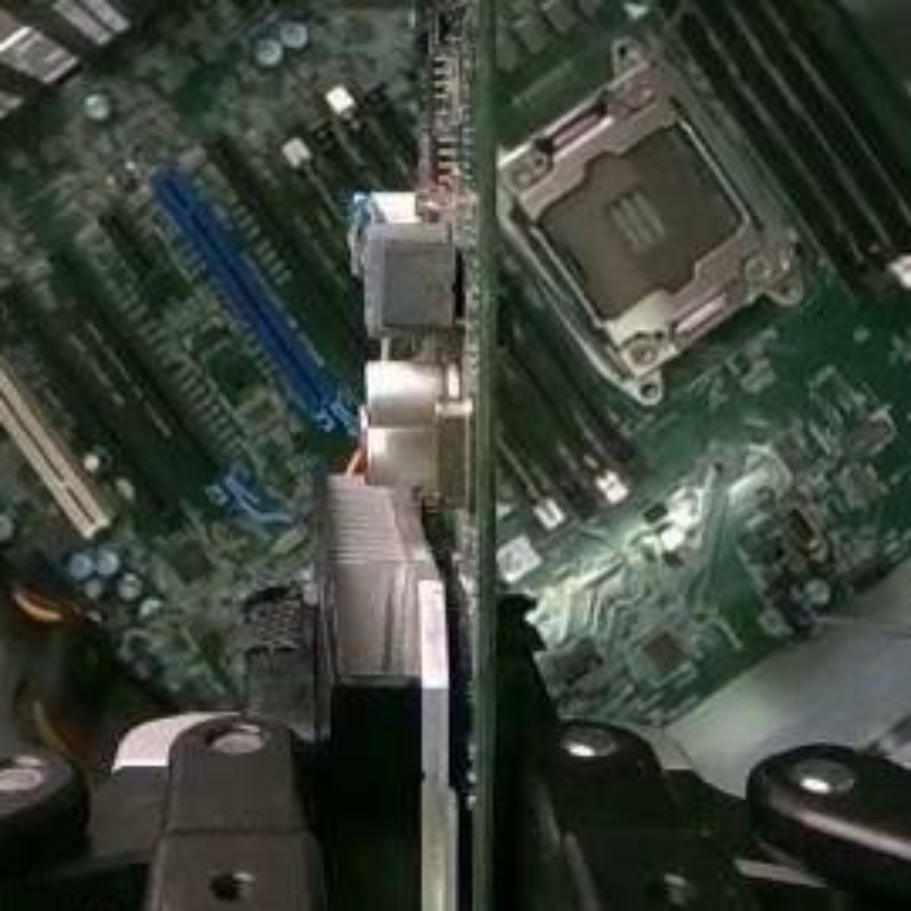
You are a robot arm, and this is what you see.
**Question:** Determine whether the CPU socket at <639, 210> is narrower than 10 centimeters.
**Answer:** Yes

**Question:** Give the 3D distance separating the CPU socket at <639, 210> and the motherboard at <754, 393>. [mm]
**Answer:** Roughly 70 millimeters.

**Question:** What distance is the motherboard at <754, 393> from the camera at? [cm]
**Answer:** It's roughly 43.0 centimeters from the lens.

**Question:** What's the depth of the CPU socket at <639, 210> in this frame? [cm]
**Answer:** The CPU socket at <639, 210> sits about 42.5 centimeters away.

